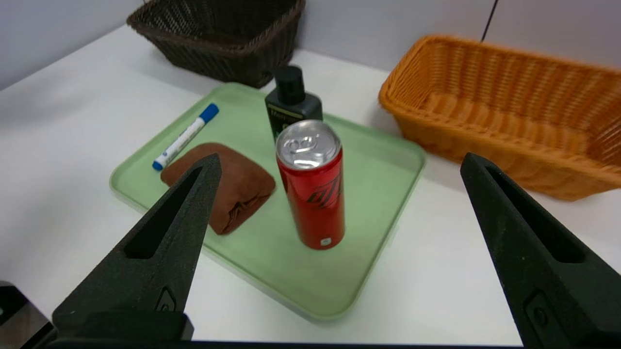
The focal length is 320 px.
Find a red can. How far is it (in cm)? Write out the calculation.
Pixel: (309, 149)
Edges: (283, 185), (342, 183)
Size in pixels = √((342 − 283)² + (185 − 183)²) = 59 px
Physical size ≈ 5.1 cm
Depth = focal length × physical size / size in pixels = 320 × 5.1 / 59 = 27.7 cm
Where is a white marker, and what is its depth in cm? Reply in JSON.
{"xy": [162, 158], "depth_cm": 44.9}
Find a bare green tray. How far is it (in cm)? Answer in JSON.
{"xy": [313, 279], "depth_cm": 33.9}
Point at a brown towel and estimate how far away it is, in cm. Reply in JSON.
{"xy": [246, 185], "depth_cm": 37.0}
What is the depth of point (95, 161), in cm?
47.9
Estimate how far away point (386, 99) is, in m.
0.39
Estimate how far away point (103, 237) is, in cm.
39.2
